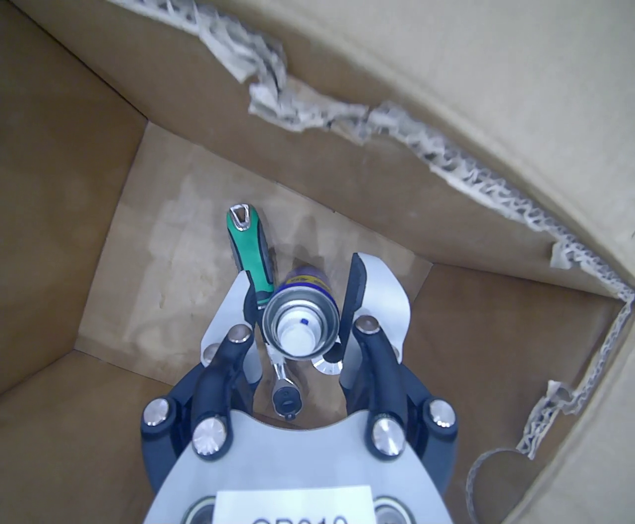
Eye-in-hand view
How far do you reckon the spot at (264, 166) is from the green-handled ratchet at (250, 247)? No need to be exact. Use a full sentence. The real-world distance between the spot at (264, 166) and the green-handled ratchet at (250, 247) is approximately 7 cm.
Where along the depth axis is the spot at (134, 78), counting from the camera? No need to be exact. Use a full sentence. The depth of the spot at (134, 78) is 11 cm.
Who is nearer to the camera, the spot at (58, 492) or the spot at (168, 211)? Use a full sentence. Of the spot at (168, 211) and the spot at (58, 492), the one nearer the lens is the spot at (58, 492).
how far is the spot at (289, 193) from the spot at (540, 465) in real life
No need to be exact. Use a full sentence. The estimated distance from the spot at (289, 193) to the spot at (540, 465) is 24 cm.
Say whether the green-handled ratchet at (250, 247) is located less than 40 cm from the camera that shot this. yep
How much distance separates the camera from the spot at (450, 140)? No need to be exact. Use a full sentence. Measured from the camera, the spot at (450, 140) is 7 cm away.
If I'm looking through this camera, how far away is the spot at (540, 465)? No need to be exact. Use a full sentence. Seen from the camera, the spot at (540, 465) lies at a depth of 11 cm.
